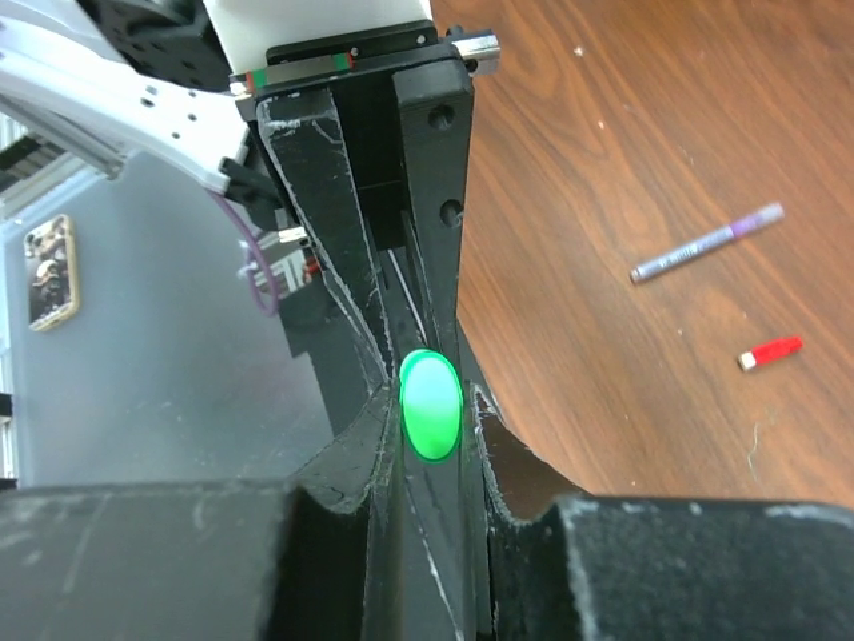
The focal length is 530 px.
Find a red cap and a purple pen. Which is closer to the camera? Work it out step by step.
Red cap: pixel (771, 353), depth ≈ 37.1 cm
Purple pen: pixel (707, 243), depth ≈ 40.9 cm
Compare the depths: 37.1 < 40.9
Closer: red cap
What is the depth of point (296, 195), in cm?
15.6
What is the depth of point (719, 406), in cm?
38.4
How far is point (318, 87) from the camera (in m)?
0.145
